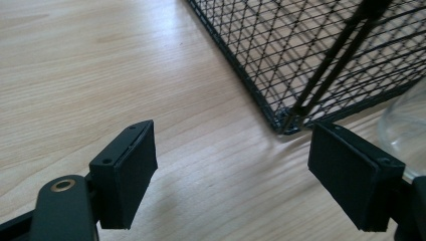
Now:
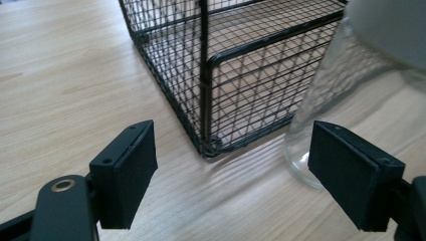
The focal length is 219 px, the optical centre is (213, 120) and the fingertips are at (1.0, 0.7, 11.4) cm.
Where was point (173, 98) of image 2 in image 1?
[233, 58]
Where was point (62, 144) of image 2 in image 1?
[99, 101]
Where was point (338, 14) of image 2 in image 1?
out of view
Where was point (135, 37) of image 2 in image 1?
out of view
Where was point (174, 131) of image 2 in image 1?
[236, 97]
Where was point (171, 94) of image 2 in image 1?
[230, 53]
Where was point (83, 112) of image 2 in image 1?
[123, 66]
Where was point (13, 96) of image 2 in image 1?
[39, 41]
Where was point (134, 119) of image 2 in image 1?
[184, 80]
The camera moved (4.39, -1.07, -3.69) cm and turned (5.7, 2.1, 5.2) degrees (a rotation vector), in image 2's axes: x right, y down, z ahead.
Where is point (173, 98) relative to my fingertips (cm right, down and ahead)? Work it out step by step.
In image 1: (233, 58)
Lens distortion: small
Corrected for the turn = (233, 58) rotated by (-5.7, -2.1, -5.2) degrees = (220, 80)
Parallax in x = 220 - 173 = 47 px
Pixels from centre = 220 - 213 = 7 px
Depth = (focal length × move right - pixels from centre × move ahead) / parallax = (219 × 4.39 - 7 × (-3.69)) / 47 = (961.41 - (-25.83)) / 47 = 987.24 / 47 = 21.0 cm
Right of the camera = (x - centre x) × depth / focal length = (173 - 213) × 21.0 / 219 = -3.8 cm
Down from the camera = (y - centre y) × depth / focal length = (98 - 120) × 21.0 / 219 = -2.1 cm
From the fingertips = (right, down, depth) - fingertips = (-3.8, -2.1, 21.0) - (1.0, 0.7, 11.4) = (-4.8, -2.8, 9.6) cm
Between the fingers? no
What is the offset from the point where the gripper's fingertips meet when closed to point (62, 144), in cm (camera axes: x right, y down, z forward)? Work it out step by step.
In image 1: (99, 101)
Lens distortion: small
Corrected for the turn = (99, 101) rotated by (-5.7, -2.1, -5.2) degrees = (88, 134)
Parallax in x = 88 - 62 = 26 px
Pixels from centre = 88 - 213 = -125 px
Depth = (focal length × move right - pixels from centre × move ahead) / parallax = (219 × 4.39 - (-125) × (-3.69)) / 26 = (961.41 - 461.25) / 26 = 500.16 / 26 = 19.2 cm
Right of the camera = (x - centre x) × depth / focal length = (62 - 213) × 19.2 / 219 = -13.2 cm
Down from the camera = (y - centre y) × depth / focal length = (144 - 120) × 19.2 / 219 = 2.1 cm
From the fingertips = (right, down, depth) - fingertips = (-13.2, 2.1, 19.2) - (1.0, 0.7, 11.4) = (-14.2, 1.4, 7.8) cm
Between the fingers? no
